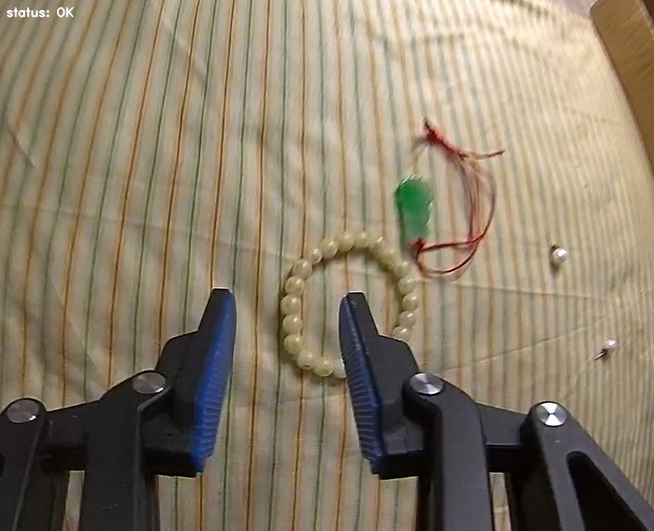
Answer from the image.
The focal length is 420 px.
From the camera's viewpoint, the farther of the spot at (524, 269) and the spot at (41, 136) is the spot at (524, 269).
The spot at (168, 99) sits 16.2cm from the camera.
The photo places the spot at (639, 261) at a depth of 24.1cm.
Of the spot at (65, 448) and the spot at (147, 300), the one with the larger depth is the spot at (147, 300).
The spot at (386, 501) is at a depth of 16.5cm.
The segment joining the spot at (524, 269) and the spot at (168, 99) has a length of 19.1cm.
